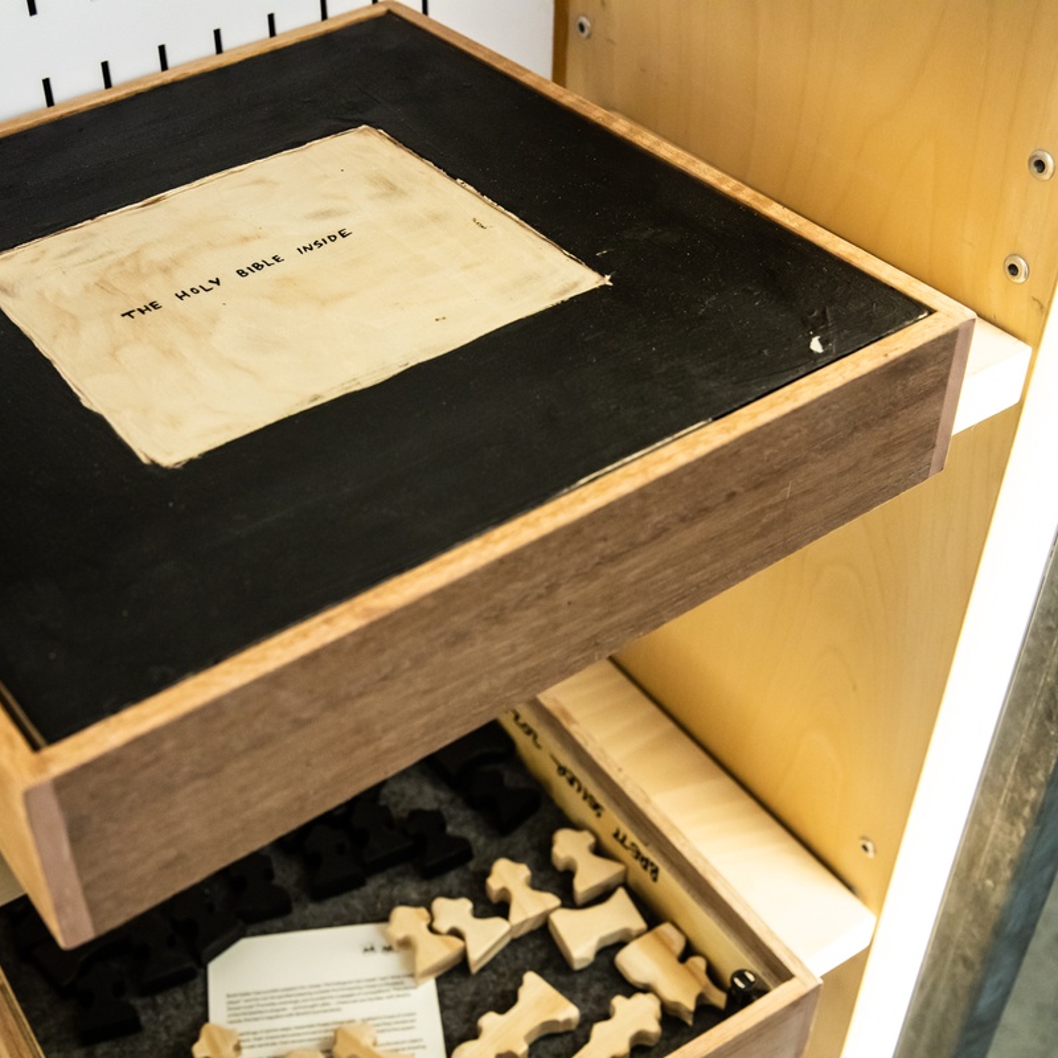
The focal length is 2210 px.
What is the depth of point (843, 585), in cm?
91.4
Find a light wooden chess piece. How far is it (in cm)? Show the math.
Position in the image: (669, 971)
Edges: (630, 943), (720, 1009)
Size in the image = √((720 - 630)² + (1009 - 943)²) = 112 px
Real size ≈ 4.8 cm
Depth = focal length × real size / size in the image = 2210 × 4.8 / 112 = 94.7 cm
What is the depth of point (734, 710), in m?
1.02
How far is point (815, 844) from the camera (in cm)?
100.9
